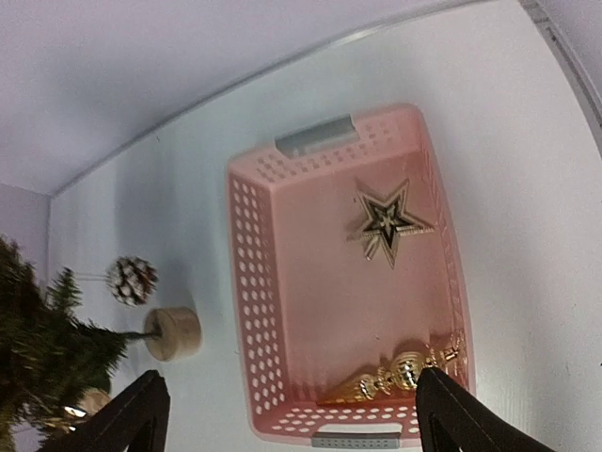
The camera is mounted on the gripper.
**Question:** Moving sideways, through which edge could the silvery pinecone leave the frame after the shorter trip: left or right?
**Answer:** left

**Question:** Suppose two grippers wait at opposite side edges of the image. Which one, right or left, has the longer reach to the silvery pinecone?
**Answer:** right

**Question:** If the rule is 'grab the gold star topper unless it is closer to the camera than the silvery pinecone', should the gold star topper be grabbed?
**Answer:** yes

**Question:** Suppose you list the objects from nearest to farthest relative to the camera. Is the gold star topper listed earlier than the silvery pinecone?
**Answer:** no

